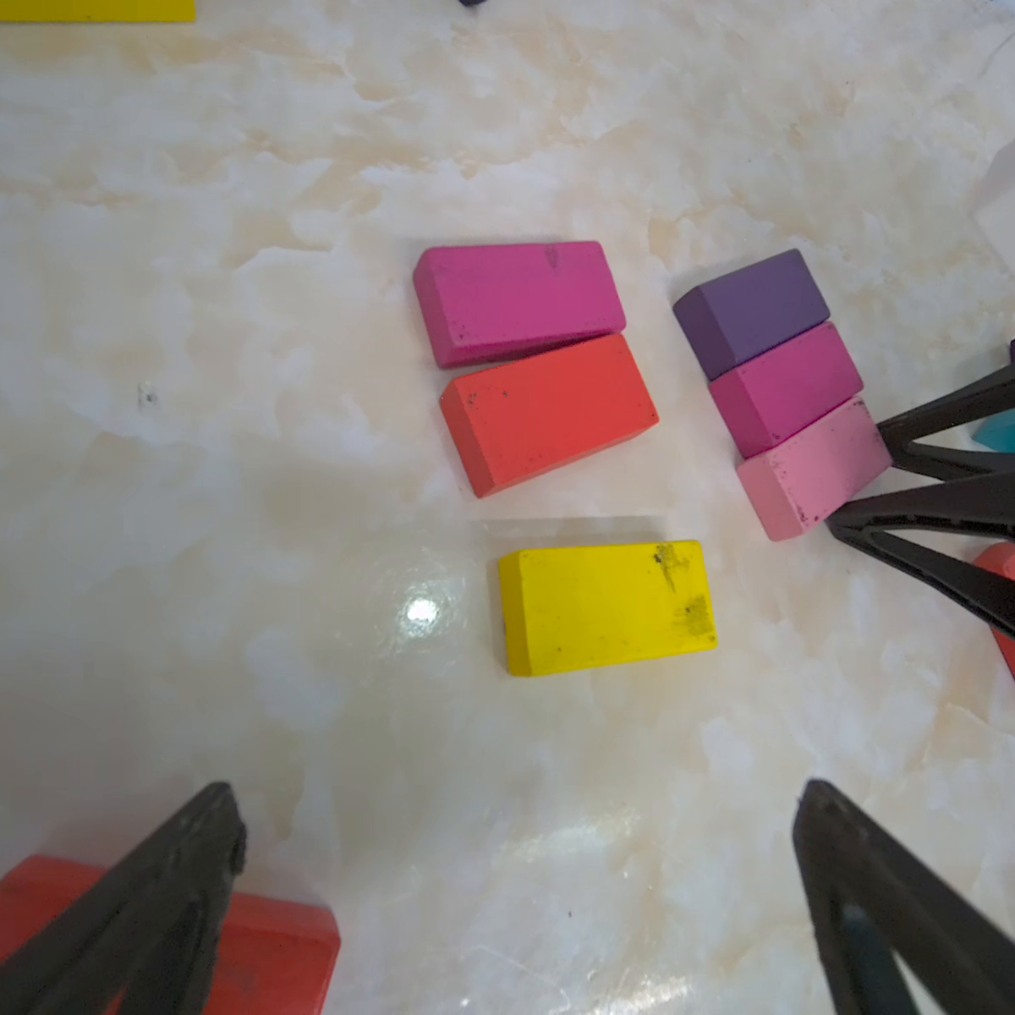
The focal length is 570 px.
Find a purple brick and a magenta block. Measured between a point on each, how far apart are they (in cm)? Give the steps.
Purple brick: at (752, 308), depth ≈ 20.2 cm
Magenta block: at (797, 382), depth ≈ 20.2 cm
Gap in the image plane ≈ 2.9 cm
Depth gap = 20.2 − 20.2 = 0.0 cm
Total distance = √(gap in the image plane² + depth gap²) = √(2.9² + 0.0²) = 2.9 cm
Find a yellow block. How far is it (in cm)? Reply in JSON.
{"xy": [594, 604], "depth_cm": 15.1}
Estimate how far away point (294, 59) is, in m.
0.169
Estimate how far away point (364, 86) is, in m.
0.177
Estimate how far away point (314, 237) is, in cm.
15.9
